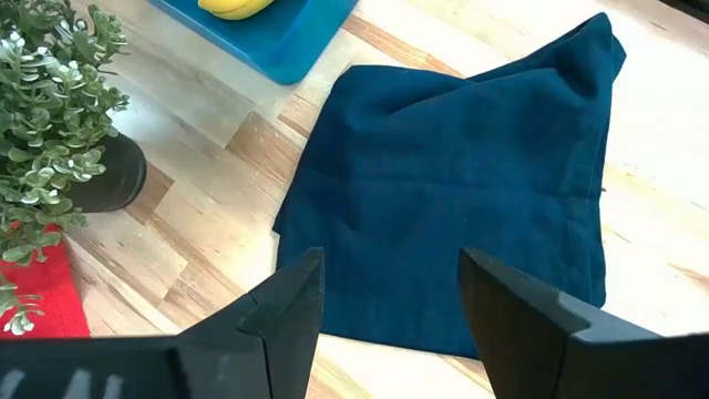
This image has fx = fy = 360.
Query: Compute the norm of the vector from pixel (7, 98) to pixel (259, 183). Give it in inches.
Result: Around 5.9 inches, point to point.
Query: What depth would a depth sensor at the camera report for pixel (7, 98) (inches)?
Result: Pixel (7, 98) sits about 6.2 inches away.
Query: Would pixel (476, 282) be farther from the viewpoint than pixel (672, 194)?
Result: no
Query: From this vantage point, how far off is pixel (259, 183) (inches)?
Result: Estimated at 11.1 inches.
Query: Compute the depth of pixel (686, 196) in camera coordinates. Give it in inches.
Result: I'd say 9.7 inches.
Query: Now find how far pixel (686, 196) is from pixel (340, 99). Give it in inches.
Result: Around 9.8 inches, point to point.
